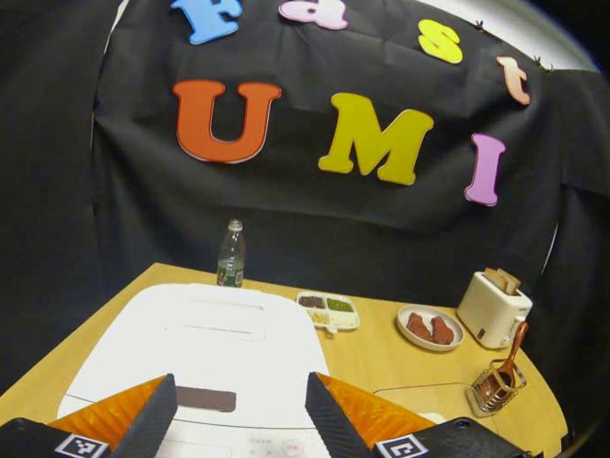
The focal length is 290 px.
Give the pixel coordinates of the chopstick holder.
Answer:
(493,388)

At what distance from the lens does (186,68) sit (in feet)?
2.196

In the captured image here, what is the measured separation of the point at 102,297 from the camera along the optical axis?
0.801m

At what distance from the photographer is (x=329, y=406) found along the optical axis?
10.6cm

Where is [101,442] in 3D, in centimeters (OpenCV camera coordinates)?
(-6.1, 7.7, 4.7)

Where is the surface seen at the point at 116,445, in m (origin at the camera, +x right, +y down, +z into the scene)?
(-0.061, 0.083, 0.053)

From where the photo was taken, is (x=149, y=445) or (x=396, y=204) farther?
(x=396, y=204)

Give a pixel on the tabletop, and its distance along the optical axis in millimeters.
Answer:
(395, 371), 474 millimeters

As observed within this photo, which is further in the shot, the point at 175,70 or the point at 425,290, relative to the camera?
the point at 425,290

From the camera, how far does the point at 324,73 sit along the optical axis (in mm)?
728

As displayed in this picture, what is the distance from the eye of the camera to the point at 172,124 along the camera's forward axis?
71.7 cm

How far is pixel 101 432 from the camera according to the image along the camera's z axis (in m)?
0.057

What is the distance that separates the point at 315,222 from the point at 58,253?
31.41 inches

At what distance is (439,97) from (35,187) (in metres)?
1.232

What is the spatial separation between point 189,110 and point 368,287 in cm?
86.0

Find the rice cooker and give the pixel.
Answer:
[209,361]

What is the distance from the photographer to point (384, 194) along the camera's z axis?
0.884m

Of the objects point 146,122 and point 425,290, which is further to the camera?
point 425,290

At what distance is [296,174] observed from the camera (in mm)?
824

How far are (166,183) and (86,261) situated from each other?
1.317ft
